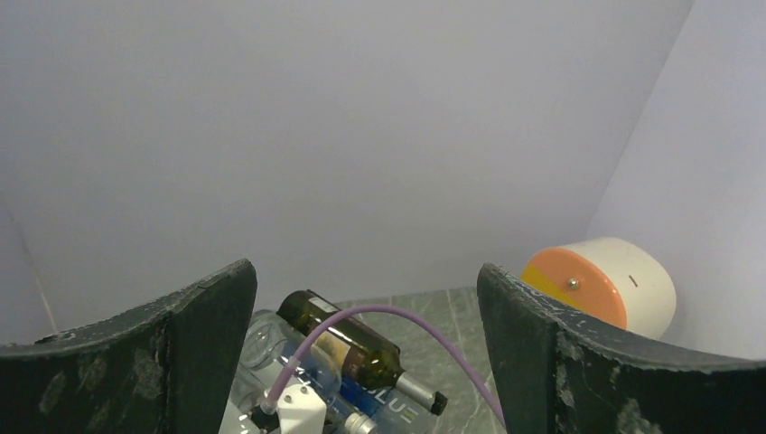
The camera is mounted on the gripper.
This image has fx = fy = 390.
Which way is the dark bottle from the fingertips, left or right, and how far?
1.9 cm left
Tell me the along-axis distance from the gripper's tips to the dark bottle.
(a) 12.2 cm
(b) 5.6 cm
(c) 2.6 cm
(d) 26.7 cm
(a) 12.2 cm
